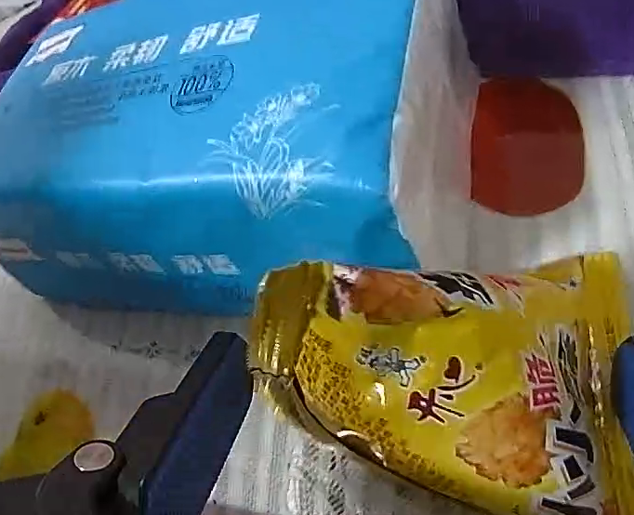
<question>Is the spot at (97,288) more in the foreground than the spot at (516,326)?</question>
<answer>no</answer>
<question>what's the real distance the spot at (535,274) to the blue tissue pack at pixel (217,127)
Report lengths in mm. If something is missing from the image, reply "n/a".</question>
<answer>72mm</answer>
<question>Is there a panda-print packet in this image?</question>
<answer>no</answer>
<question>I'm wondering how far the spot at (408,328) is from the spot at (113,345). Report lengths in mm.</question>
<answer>116mm</answer>
